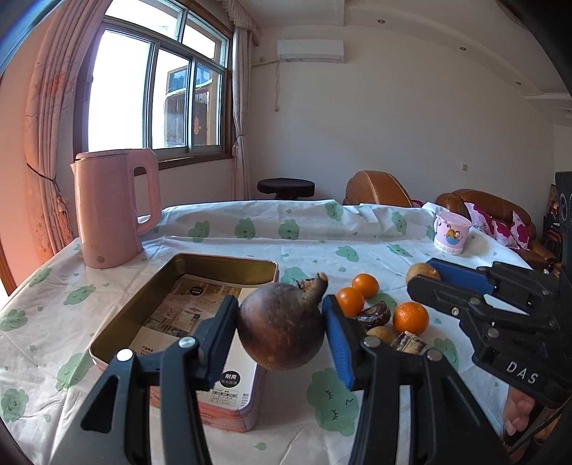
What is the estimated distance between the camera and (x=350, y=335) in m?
0.082

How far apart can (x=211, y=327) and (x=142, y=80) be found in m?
1.678

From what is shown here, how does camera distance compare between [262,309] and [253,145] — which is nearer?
[262,309]

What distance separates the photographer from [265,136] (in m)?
2.387

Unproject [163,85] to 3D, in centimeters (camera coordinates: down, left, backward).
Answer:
(-120.5, 87.8, -115.2)

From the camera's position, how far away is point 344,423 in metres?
0.126

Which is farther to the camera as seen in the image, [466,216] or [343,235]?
[466,216]

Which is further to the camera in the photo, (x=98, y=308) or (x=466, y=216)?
(x=466, y=216)

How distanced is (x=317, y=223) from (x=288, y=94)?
94.66 inches

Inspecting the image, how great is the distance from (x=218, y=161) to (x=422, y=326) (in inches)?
85.97

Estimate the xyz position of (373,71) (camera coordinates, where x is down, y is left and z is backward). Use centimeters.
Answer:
(-205.7, -111.1, -179.4)

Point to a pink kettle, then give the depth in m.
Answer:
(111,207), 0.300 m

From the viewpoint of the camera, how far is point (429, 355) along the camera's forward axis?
0.061 m

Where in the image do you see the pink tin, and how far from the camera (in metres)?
(150,296), 0.226 metres

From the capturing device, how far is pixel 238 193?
238.2 centimetres

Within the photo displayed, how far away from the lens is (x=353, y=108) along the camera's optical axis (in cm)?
207.0

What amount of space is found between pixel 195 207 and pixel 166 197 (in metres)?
1.140

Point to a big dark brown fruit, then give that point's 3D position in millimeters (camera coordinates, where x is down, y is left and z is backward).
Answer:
(282, 325), at (37, -1, -95)

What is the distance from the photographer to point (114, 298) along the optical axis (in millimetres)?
244

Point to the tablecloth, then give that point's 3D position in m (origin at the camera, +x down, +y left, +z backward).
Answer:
(292, 229), at (-0.033, -0.027, -0.459)

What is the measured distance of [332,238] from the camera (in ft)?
1.524
